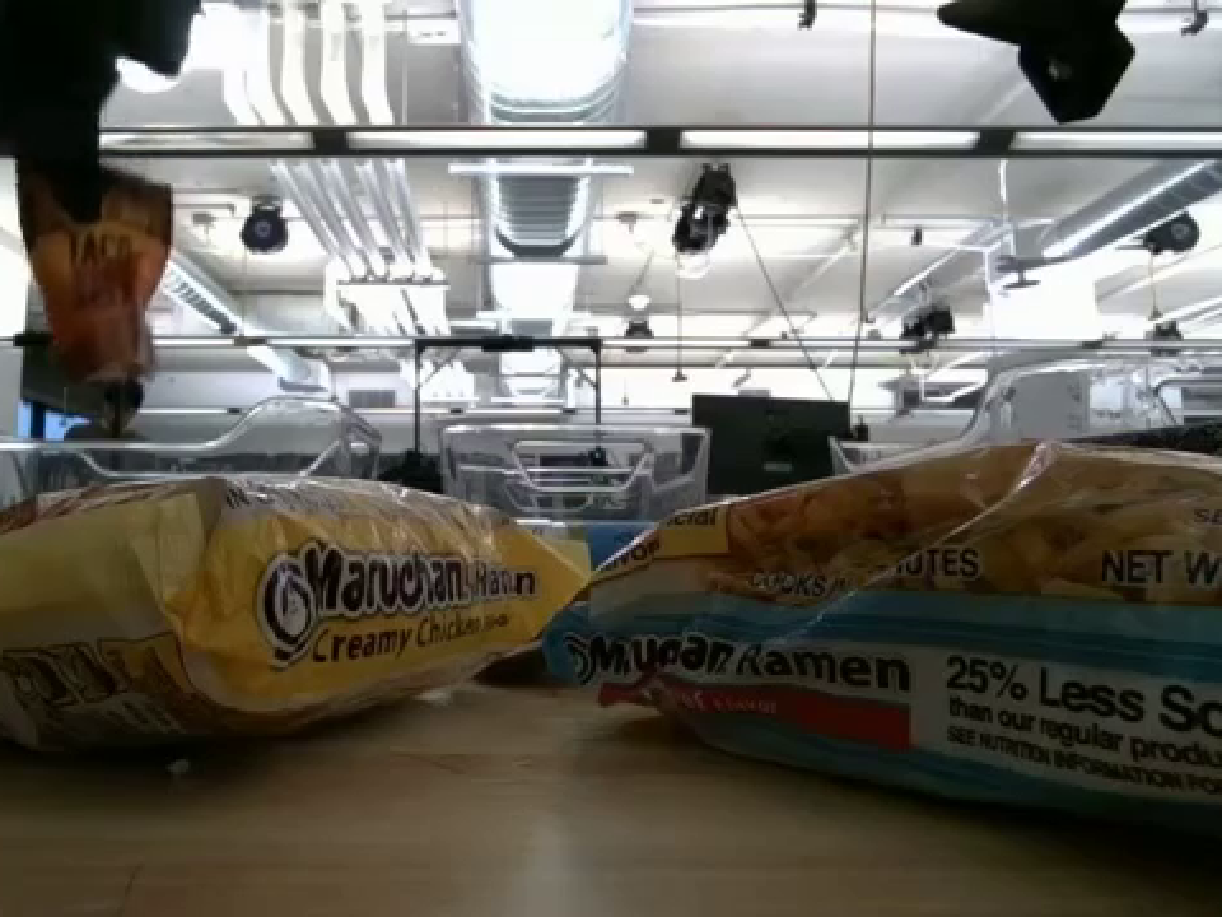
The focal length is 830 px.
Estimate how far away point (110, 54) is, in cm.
48.8
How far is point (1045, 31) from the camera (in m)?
0.406
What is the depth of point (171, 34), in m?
0.467
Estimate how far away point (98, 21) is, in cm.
44.0
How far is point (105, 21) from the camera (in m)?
0.441
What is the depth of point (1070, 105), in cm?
44.0
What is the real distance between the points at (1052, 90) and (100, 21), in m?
0.516
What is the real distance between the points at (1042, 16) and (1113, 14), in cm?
4.7
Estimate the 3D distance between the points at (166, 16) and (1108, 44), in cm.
50.3
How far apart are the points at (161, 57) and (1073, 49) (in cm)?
49.1
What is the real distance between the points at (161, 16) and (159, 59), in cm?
3.2
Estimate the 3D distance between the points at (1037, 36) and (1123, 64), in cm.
5.2
